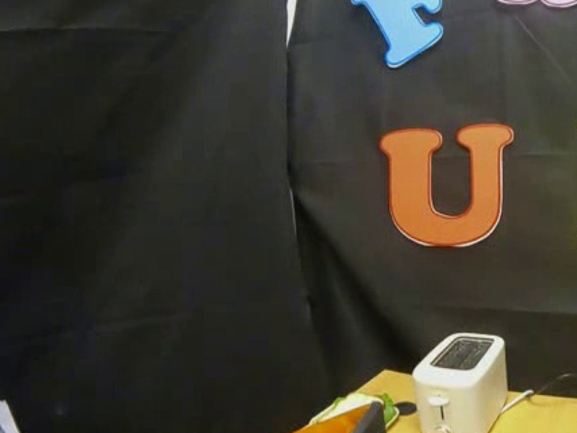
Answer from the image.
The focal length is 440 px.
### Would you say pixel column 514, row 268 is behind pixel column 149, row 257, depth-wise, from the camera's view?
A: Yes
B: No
B

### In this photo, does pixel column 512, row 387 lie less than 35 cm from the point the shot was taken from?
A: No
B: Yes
A

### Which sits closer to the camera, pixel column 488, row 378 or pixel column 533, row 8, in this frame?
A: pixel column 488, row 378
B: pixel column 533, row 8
A

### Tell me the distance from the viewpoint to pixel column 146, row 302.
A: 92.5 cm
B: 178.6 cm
A

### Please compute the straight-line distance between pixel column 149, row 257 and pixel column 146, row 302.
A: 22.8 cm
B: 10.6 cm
B

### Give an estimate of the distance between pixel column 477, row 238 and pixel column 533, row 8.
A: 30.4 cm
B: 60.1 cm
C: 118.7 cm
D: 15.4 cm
B

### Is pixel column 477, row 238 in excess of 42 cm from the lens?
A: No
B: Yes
B

